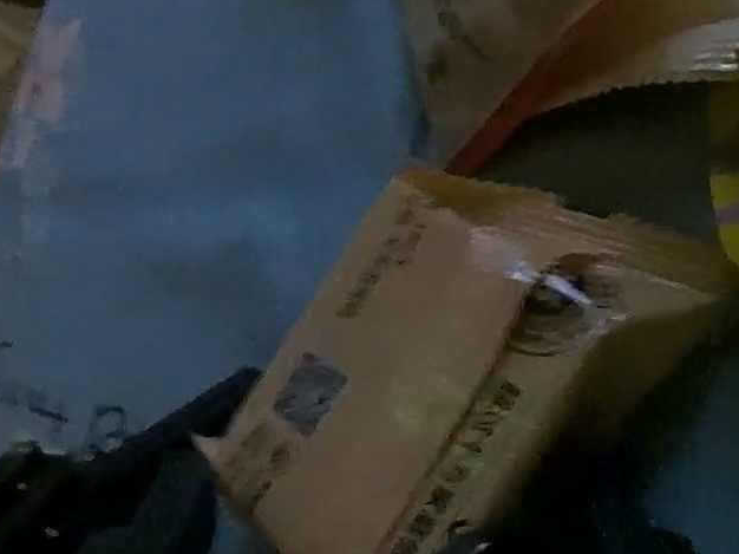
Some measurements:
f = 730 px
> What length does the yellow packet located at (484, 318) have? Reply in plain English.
About 7.5 cm.
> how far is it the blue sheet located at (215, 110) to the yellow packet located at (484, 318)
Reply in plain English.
Roughly 15.1 cm in a straight line.
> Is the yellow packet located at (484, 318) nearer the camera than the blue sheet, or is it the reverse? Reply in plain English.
The yellow packet, it seems.
